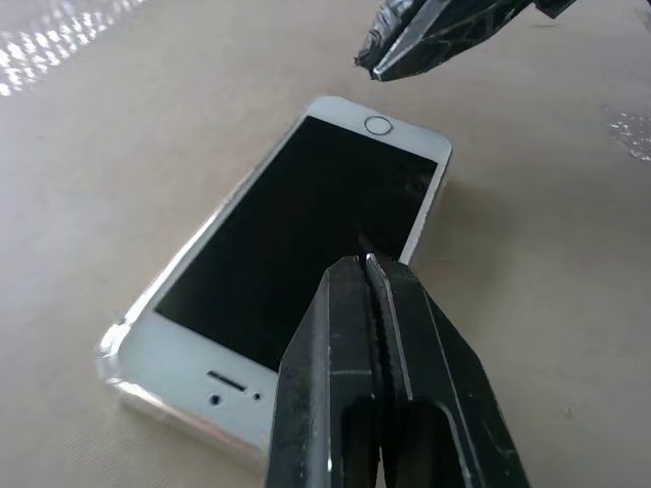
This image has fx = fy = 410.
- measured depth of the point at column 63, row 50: 179 millimeters.
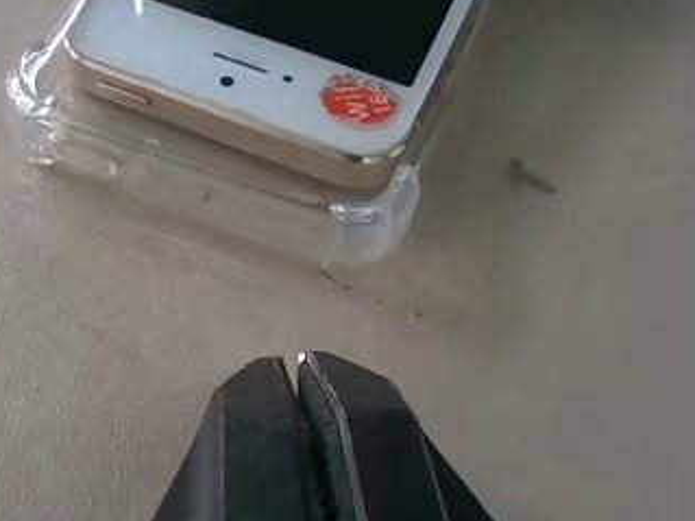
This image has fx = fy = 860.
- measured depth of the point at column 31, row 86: 126 millimeters.
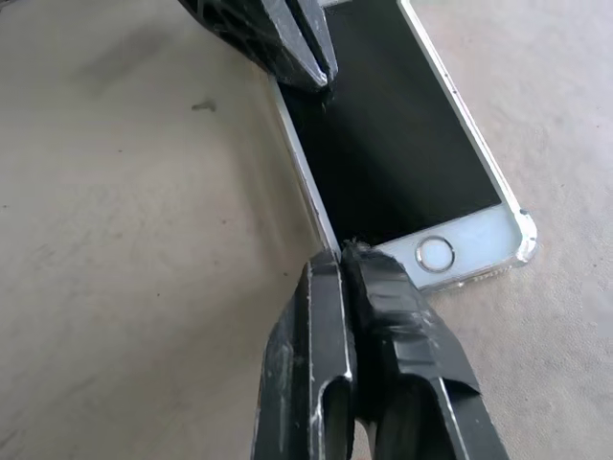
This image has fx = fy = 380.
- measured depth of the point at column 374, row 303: 66 millimeters.
